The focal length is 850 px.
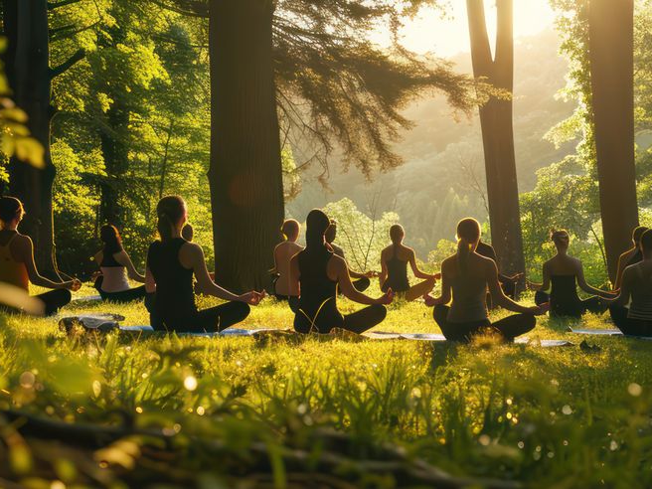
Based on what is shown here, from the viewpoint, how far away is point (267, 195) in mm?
15335

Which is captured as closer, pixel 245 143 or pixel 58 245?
pixel 245 143

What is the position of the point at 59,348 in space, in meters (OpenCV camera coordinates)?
(-1.88, 0.73, 6.14)

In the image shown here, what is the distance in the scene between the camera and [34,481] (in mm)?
1750

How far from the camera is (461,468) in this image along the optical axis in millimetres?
2896

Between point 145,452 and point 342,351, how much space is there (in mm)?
4771

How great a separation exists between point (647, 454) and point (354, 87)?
62.7 ft

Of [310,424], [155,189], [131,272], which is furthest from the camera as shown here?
[155,189]

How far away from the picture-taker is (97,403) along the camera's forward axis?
376 cm

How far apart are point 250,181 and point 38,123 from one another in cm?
521

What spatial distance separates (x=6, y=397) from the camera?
362 centimetres

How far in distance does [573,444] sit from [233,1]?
13070 millimetres

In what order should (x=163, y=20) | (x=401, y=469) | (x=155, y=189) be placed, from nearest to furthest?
(x=401, y=469), (x=163, y=20), (x=155, y=189)

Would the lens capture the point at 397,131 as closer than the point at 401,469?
No

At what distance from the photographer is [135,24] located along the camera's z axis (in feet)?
89.0

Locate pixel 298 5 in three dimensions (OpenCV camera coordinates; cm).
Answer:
(-66, -589, 2107)

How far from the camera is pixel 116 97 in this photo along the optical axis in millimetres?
33922

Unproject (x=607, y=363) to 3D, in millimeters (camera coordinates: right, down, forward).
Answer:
(2484, 1048, 7360)

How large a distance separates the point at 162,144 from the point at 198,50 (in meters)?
8.59

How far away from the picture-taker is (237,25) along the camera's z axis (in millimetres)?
14646

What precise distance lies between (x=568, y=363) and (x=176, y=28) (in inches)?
1323

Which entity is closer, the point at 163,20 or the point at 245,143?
the point at 245,143

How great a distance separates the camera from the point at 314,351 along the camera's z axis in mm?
7366
